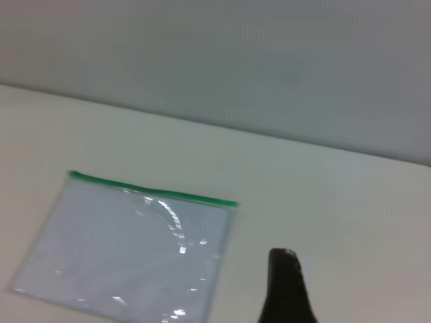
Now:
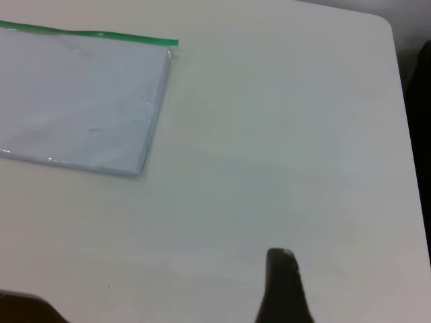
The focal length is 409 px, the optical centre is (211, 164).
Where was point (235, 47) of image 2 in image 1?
[290, 204]
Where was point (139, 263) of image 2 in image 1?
out of view
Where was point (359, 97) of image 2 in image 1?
[409, 262]
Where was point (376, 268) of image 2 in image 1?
out of view
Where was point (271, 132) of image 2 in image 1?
[321, 299]
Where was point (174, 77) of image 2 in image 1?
[234, 235]
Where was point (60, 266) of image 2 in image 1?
out of view
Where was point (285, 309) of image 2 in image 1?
on the gripper
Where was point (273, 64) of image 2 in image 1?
[325, 224]
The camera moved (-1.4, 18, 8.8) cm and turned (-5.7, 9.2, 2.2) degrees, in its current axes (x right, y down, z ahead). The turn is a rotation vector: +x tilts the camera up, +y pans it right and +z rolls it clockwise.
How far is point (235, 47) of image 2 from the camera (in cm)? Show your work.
Same point in image 1: (290, 204)
Lens distortion: small
Corrected for the turn = (290, 204) rotated by (5.7, -9.2, -2.2) degrees = (224, 161)
Parallax in y = 161 − 47 = 114 px
Pixels from centre = 161 − 164 = -3 px
Depth = (focal length × move down − pixels from centre × move ahead) ÷ parallax = (409 × 18 − (-3) × 8.8) ÷ 114 = (7362 − (-26.4)) ÷ 114 = 7388.4 ÷ 114 = 64.8 cm
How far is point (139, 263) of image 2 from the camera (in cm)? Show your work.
Same point in image 1: out of view, so can't triangulate
Depth by eye ≈ 45.9 cm
